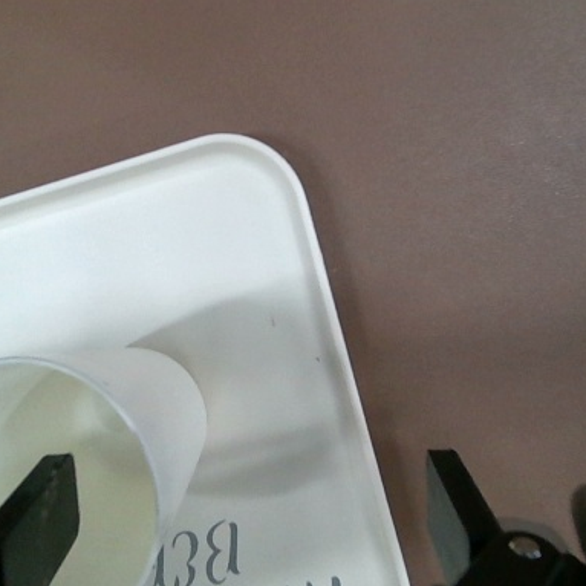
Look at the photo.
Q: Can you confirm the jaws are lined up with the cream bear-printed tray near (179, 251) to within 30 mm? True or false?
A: False.
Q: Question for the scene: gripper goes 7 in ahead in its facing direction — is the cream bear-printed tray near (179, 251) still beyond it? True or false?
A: False.
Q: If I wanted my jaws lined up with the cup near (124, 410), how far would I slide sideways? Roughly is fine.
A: Just about 3 cm to the left.
